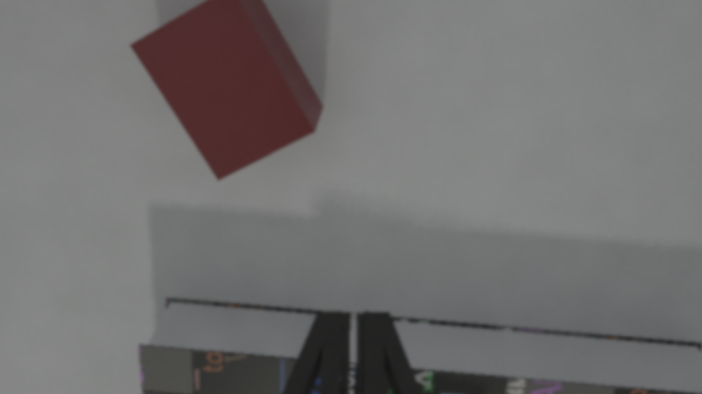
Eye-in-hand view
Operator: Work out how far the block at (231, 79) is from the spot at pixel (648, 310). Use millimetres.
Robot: They're about 172 mm apart.
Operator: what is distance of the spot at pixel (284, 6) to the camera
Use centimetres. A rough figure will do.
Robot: Depth: 21 cm.
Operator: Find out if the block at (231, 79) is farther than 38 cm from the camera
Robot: no
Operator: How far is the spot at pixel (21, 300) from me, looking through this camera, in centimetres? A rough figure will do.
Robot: About 26 cm from the camera.
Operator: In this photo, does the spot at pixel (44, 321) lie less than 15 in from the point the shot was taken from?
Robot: yes
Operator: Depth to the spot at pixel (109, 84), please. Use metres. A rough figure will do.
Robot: Close to 0.22 m.
